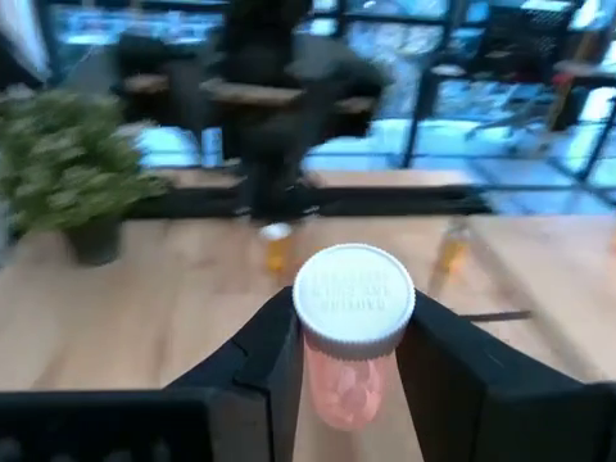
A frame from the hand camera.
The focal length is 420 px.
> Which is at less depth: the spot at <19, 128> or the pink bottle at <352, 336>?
the pink bottle at <352, 336>
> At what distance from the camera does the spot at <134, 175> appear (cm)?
about 47.4 cm
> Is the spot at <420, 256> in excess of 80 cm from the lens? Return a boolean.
false
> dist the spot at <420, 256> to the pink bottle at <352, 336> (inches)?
about 21.7 in
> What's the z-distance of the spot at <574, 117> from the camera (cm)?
about 330.9 cm
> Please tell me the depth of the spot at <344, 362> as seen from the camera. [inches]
about 3.4 in
